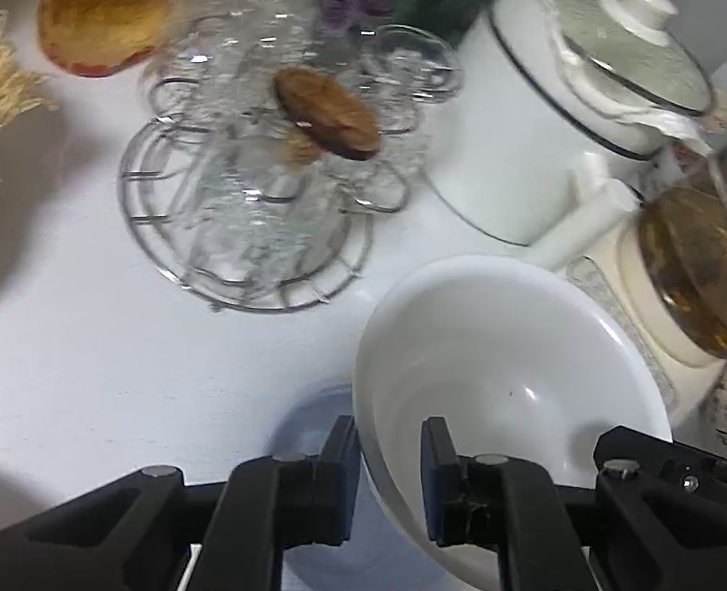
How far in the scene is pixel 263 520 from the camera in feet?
0.269

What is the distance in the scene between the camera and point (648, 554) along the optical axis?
0.068 m

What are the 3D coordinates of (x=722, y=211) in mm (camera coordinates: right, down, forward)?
(256, -61, 368)

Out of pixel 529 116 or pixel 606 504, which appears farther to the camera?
pixel 529 116

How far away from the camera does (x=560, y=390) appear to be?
20.1 centimetres

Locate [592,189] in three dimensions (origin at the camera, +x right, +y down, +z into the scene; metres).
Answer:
(0.145, -0.068, 0.355)

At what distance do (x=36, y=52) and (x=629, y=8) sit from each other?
41.5cm

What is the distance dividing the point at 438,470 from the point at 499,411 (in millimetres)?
95

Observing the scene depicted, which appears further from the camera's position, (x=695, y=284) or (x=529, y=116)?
(x=695, y=284)

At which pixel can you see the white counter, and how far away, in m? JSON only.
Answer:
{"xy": [24, 368], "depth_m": 0.265}

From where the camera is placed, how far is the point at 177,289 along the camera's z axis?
32.5 cm

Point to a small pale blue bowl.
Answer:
[317, 431]

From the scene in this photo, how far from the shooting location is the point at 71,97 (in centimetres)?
35.2

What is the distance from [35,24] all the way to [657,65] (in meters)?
0.444

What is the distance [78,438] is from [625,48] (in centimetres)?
38.7

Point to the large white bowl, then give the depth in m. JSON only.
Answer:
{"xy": [498, 368], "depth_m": 0.203}

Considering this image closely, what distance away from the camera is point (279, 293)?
1.151 ft

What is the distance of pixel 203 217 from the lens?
277 mm

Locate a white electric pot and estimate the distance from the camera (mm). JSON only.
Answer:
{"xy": [561, 113], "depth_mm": 349}

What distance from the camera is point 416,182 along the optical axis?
0.453m

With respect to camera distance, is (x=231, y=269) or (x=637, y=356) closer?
(x=637, y=356)
